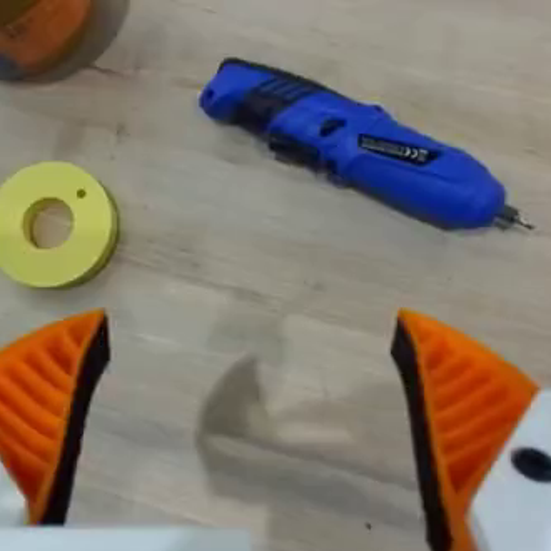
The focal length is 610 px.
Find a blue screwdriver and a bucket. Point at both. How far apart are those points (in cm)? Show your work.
Blue screwdriver: at (333, 134), depth ~ 39.6 cm
Bucket: at (10, 35), depth ~ 39.7 cm
Gap in the image plane ~ 22.0 cm
Depth gap = 39.7 - 39.6 = 0.1 cm
Straight-line distance = sqrt(gap in the image plane**2 + depth gap**2) = sqrt(22.0**2 + 0.1**2) = 22.0 cm
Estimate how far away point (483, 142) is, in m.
0.43
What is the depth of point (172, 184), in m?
0.44
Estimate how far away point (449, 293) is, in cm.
41.3
